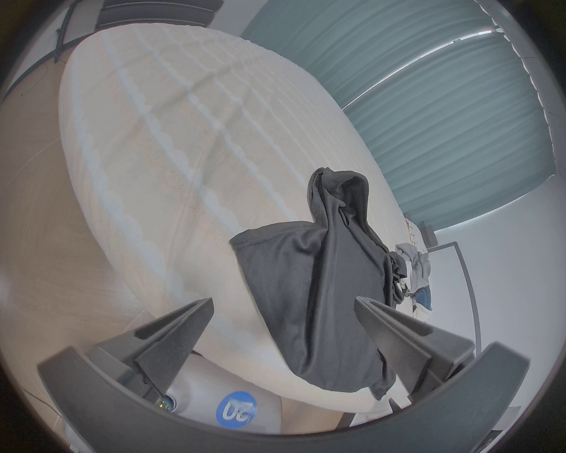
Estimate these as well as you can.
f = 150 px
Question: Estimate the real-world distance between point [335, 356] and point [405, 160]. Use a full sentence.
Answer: The actual distance between point [335, 356] and point [405, 160] is close to 173.5 cm.

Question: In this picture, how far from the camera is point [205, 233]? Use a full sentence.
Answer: Point [205, 233] has a depth from the camera of 12.8 cm.

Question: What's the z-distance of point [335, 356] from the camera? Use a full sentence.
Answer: Judging by eye, point [335, 356] is 17.4 cm from the camera.

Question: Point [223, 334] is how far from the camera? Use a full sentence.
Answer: Looking through the camera, point [223, 334] is about 11.2 cm away.

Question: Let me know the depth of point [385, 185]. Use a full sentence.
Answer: Judging by eye, point [385, 185] is 94.8 cm from the camera.

